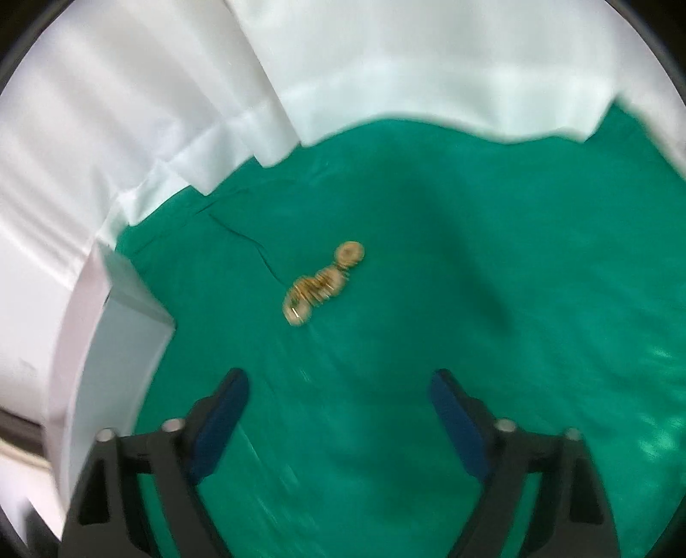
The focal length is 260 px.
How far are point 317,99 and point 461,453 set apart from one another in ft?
1.176

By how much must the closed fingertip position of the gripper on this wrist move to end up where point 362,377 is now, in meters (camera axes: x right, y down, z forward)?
(0.015, 0.021, 0.047)

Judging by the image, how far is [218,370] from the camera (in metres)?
0.229

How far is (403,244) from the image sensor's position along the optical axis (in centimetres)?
20.4

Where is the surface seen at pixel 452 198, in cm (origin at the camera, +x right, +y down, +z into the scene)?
(9.5, -8.0, 19.5)

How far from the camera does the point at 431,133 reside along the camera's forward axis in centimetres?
24.9

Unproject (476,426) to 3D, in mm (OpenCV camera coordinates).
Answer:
(44, 41, 68)

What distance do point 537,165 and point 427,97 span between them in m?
0.151

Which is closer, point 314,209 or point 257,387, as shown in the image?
point 257,387

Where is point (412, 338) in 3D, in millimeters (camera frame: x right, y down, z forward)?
(50, 29, 173)

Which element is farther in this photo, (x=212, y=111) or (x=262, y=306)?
(x=212, y=111)

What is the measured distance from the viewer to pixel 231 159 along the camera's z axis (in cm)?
36.3

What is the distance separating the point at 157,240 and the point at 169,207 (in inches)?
3.19

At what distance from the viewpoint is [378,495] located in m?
0.134

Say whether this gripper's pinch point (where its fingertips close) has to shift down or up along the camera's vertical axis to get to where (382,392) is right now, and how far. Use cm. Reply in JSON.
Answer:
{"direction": "down", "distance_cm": 2.8}

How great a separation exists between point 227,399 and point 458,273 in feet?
0.527

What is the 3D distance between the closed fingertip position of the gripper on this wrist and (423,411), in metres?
0.068

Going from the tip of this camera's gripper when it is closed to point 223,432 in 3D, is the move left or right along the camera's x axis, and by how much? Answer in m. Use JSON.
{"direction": "left", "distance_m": 0.042}

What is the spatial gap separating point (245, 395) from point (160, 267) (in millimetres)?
373

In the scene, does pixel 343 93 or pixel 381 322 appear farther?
pixel 343 93

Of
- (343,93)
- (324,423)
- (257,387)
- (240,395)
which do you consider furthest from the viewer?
(343,93)

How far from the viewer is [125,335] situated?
0.215m

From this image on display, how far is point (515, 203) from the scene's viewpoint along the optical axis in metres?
0.179

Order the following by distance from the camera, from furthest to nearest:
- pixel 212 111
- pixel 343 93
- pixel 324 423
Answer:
pixel 212 111, pixel 343 93, pixel 324 423

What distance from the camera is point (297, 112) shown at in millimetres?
274

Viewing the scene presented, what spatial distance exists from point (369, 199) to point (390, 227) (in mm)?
43

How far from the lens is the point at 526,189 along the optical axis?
180 millimetres
